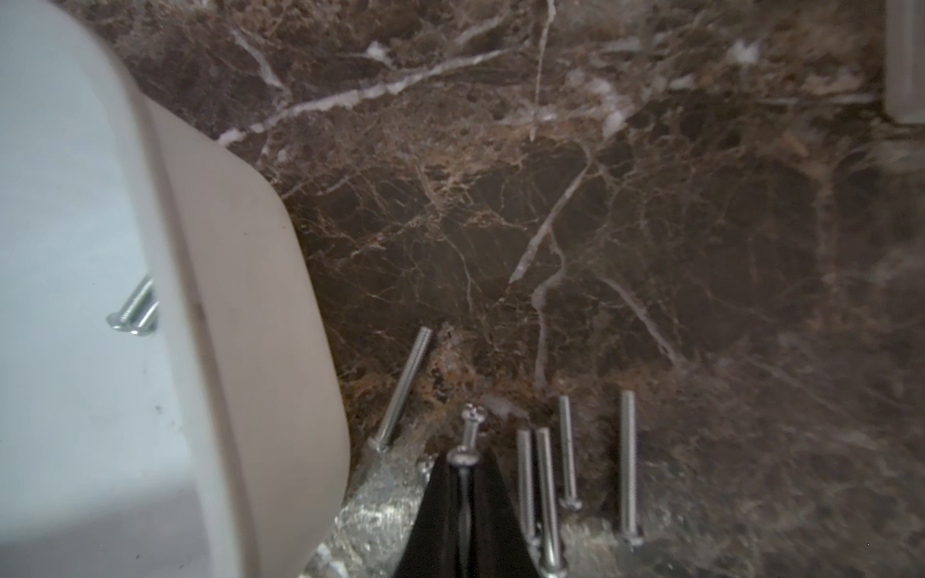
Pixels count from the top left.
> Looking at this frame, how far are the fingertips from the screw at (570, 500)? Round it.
4 cm
